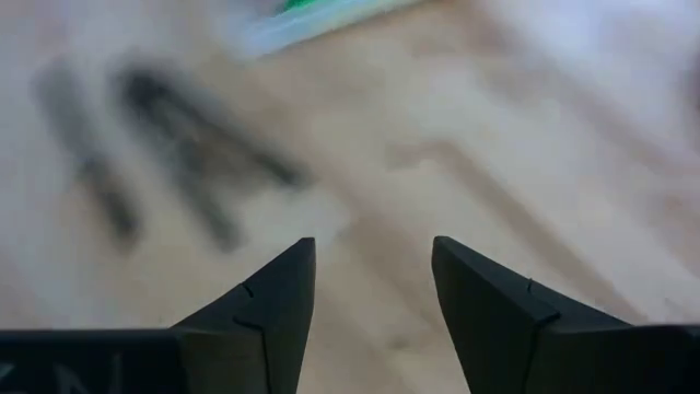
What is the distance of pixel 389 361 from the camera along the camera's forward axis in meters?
0.21

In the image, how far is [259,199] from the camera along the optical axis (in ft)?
0.76

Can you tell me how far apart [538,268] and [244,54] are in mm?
247

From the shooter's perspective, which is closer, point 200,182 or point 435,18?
point 200,182

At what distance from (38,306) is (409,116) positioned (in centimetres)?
26.2

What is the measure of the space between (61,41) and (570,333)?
34.1 centimetres

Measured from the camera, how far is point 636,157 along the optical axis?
24.4 centimetres

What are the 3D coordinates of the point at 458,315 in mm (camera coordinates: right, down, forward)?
(27, 29, 88)

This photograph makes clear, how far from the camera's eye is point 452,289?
92mm

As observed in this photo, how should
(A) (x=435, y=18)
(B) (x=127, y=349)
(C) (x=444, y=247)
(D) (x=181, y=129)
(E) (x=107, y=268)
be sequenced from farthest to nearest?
(A) (x=435, y=18)
(D) (x=181, y=129)
(E) (x=107, y=268)
(C) (x=444, y=247)
(B) (x=127, y=349)

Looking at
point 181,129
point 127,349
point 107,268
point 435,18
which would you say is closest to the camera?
point 127,349

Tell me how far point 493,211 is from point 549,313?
18.2cm

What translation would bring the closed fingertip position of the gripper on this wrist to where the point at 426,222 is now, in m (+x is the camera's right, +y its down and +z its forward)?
(0.039, -0.002, 0.122)

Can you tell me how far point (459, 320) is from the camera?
0.09 metres

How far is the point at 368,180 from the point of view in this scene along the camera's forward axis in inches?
9.32

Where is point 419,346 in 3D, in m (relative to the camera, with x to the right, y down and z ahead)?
(0.042, 0.090, 0.214)

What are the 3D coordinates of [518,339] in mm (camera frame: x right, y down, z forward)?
(31, 26, 64)

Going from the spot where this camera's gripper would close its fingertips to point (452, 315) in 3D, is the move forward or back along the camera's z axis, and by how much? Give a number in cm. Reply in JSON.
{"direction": "back", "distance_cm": 1.7}

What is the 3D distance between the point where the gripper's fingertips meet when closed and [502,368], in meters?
0.05

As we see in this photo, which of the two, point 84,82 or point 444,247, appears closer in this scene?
point 444,247

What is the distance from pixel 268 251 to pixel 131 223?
90 millimetres

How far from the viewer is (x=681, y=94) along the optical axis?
0.26 m

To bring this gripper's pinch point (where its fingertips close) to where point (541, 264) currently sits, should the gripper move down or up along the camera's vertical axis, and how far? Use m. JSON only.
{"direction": "down", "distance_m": 0.024}

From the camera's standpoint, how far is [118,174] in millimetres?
233

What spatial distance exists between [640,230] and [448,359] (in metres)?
0.15

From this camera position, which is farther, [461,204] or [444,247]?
[461,204]

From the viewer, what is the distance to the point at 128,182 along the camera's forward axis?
0.23 m
